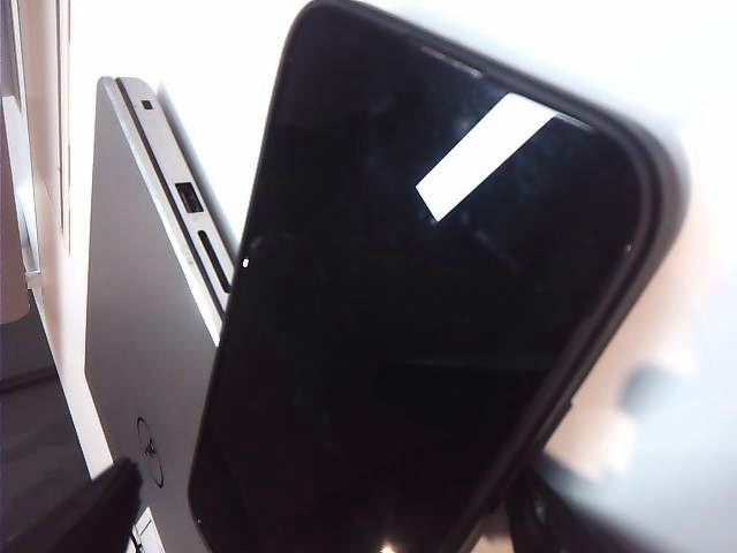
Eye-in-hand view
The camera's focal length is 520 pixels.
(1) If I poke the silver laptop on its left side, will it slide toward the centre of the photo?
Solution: yes
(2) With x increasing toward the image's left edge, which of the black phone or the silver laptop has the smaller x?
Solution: the black phone
